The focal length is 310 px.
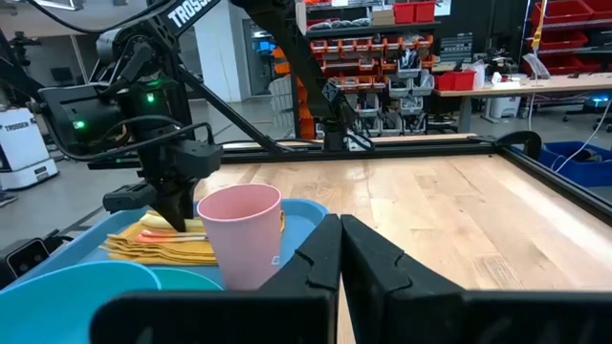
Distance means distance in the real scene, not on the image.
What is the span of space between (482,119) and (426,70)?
2070mm

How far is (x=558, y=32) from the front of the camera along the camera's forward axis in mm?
3414

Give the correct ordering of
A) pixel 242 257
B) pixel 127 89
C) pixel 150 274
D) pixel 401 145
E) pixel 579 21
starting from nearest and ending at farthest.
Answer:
pixel 150 274 < pixel 242 257 < pixel 127 89 < pixel 401 145 < pixel 579 21

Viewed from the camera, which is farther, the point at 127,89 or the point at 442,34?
the point at 442,34

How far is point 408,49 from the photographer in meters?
2.039

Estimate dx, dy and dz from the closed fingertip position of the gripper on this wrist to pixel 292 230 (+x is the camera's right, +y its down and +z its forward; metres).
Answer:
(-0.033, 0.066, 0.352)

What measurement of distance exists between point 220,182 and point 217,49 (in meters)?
4.740

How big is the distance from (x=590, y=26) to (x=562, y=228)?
14.332ft

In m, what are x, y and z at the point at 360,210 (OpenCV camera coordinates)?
(0.087, 0.060, 0.502)

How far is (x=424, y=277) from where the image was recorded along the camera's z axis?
61mm

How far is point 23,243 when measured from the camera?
36.9cm

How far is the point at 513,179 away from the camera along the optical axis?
0.562 m

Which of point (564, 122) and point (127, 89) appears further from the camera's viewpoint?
point (564, 122)

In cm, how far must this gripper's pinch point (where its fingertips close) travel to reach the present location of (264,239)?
20.3

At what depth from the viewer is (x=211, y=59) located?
4848mm

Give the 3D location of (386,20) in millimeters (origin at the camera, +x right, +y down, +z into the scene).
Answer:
(536, -1029, 2079)

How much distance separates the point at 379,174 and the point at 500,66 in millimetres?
2382

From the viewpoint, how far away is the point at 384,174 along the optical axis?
638mm

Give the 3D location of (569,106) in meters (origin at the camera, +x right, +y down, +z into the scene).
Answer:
(3.160, -0.809, 3.711)

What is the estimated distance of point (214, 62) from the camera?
4.863 metres

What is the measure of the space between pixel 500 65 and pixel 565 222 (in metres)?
2.478

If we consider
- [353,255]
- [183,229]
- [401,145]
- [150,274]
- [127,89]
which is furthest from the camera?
[401,145]

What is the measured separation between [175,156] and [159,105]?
0.211ft

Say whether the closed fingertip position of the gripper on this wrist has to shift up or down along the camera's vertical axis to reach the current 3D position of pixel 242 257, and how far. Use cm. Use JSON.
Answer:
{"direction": "down", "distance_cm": 6.2}

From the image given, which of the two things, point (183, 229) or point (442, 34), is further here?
point (442, 34)

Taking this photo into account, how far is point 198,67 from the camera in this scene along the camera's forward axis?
191.07 inches

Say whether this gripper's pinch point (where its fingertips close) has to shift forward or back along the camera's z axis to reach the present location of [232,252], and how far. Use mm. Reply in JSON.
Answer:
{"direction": "forward", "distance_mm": 187}
